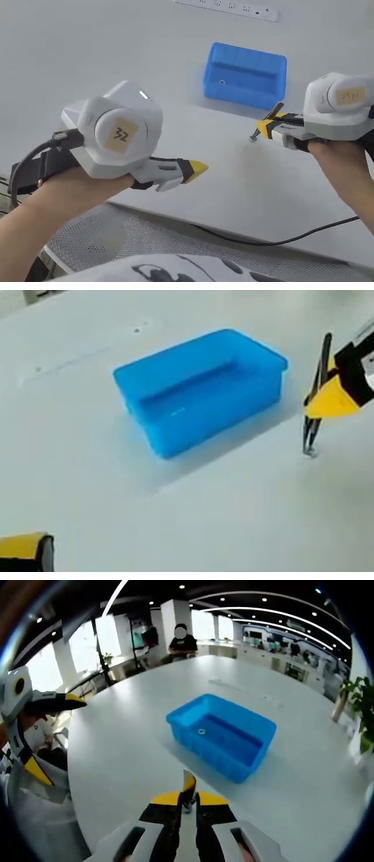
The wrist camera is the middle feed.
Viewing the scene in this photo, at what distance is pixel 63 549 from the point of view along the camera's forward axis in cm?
25.0

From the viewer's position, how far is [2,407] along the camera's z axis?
1.442 ft

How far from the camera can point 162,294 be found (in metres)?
0.70

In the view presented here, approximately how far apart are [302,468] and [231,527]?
8.9 centimetres

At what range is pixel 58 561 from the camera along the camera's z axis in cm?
24.2

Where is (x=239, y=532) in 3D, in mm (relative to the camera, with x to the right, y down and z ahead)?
(41, 84, 241)

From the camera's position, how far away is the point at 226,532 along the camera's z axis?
9.56 inches

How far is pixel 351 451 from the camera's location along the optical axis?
10.82 inches

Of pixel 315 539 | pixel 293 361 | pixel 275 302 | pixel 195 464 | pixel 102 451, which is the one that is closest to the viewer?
pixel 315 539

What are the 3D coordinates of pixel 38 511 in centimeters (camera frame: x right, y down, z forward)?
(-15.5, 8.7, 28.4)

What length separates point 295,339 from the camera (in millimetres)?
449

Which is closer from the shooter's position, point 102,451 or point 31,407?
point 102,451

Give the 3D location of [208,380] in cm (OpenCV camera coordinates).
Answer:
(2.8, -6.6, 39.8)

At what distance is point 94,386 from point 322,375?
0.32m

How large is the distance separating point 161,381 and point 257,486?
187mm

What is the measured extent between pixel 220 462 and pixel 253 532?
83mm

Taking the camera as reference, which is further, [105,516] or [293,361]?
[293,361]

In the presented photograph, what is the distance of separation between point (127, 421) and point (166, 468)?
9.5 centimetres

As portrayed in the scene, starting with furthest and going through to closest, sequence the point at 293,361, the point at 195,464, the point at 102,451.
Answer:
the point at 293,361 > the point at 102,451 > the point at 195,464

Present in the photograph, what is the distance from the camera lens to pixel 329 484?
25.4 centimetres

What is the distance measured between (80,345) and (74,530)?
401mm

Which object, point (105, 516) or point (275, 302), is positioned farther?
point (275, 302)

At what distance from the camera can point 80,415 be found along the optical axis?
15.40 inches
